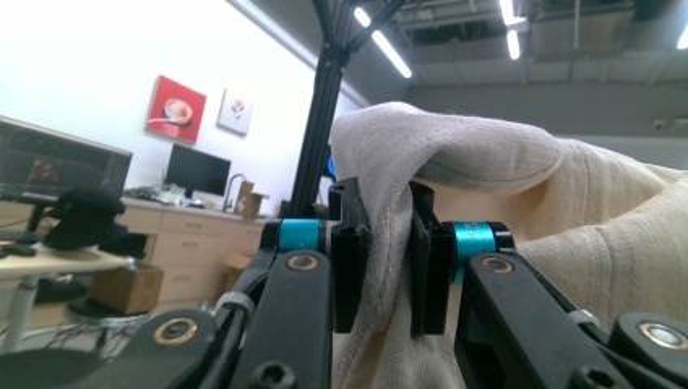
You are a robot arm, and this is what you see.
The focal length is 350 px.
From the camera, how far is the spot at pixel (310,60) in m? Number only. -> 4.50
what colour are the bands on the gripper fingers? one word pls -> Teal
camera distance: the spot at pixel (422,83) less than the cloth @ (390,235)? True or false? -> false
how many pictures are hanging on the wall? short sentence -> There are two pictures on the wall.
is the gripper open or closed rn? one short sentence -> The gripper is mostly closed, with fabric between its jaws.
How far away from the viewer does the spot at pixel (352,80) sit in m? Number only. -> 4.86
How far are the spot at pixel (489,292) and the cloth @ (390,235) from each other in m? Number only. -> 0.03
